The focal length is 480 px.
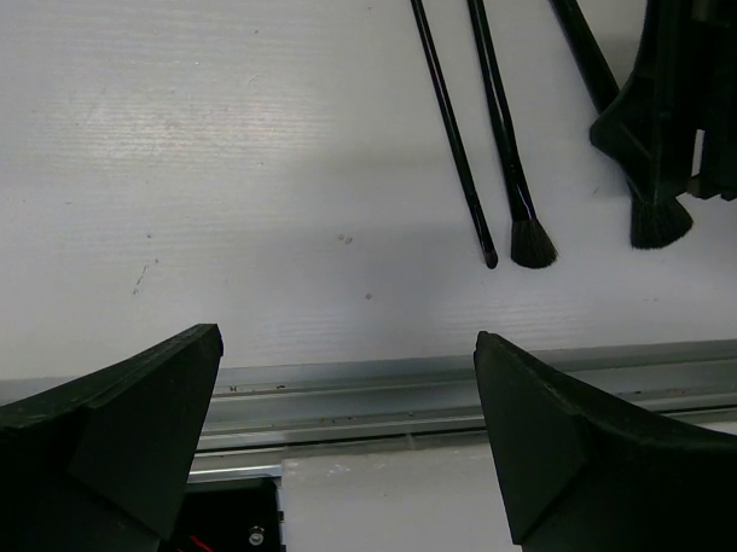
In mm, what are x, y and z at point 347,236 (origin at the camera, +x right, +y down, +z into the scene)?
(-13, -25, 295)

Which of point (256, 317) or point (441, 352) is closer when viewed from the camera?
point (256, 317)

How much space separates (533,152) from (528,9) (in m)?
0.081

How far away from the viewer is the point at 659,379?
1.172 ft

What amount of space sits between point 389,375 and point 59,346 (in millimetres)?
212

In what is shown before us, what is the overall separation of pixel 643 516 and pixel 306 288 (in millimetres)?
252

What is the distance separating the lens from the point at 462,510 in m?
0.346

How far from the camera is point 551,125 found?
292 millimetres

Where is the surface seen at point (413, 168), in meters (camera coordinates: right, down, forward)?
(0.027, -0.065, 0.289)

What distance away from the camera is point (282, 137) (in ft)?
0.908

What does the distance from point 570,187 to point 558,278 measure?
0.059 metres

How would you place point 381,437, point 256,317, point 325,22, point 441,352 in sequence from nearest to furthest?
point 325,22 < point 256,317 < point 441,352 < point 381,437

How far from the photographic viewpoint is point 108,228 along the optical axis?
27.8 centimetres

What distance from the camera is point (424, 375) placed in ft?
1.084

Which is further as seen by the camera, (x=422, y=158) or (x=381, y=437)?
(x=381, y=437)

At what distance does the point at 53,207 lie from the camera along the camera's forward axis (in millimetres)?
272

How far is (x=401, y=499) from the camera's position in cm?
33.7

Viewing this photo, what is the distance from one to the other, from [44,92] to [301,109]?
0.460 feet

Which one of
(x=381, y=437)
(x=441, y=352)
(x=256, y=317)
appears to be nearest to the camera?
(x=256, y=317)

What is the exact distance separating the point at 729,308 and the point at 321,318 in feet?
0.949

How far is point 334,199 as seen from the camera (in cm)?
28.9

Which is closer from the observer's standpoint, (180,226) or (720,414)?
(180,226)

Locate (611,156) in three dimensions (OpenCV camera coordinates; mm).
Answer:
(142, -70, 278)
